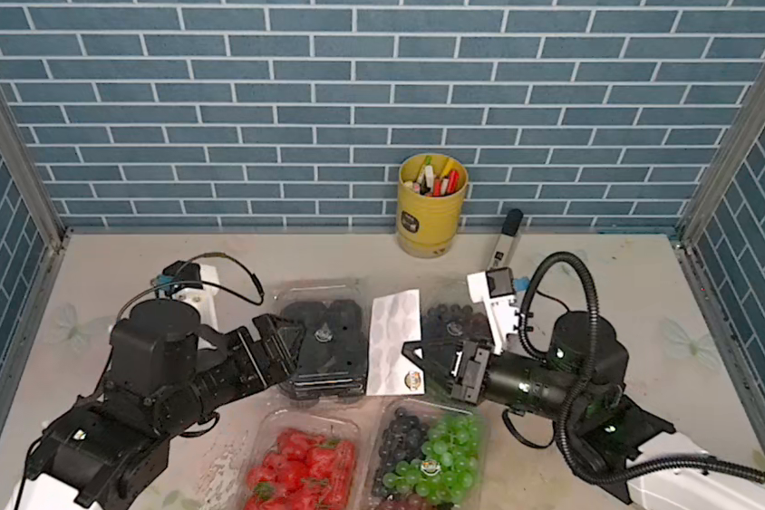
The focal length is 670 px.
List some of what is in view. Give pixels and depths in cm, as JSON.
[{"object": "clear box of red berries", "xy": [296, 478], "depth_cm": 87.0}, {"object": "yellow pen cup", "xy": [433, 194], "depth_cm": 109.4}, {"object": "clear box of mixed grapes", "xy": [428, 464], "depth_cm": 85.1}]
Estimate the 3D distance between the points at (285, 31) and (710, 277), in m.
0.875
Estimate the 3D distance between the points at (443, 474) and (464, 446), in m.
0.060
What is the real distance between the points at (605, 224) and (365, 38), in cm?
60.1
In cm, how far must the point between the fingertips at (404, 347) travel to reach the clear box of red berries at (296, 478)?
25.0
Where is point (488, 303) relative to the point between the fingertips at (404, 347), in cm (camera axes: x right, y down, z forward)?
8.5, -5.0, -4.7
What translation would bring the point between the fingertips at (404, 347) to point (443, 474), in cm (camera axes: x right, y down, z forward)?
5.8, 17.0, 9.5
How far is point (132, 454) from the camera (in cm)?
50.6
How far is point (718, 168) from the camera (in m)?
1.151
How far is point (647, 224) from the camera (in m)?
1.270
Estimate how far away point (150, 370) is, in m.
0.519
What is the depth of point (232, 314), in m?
0.648
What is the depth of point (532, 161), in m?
1.157
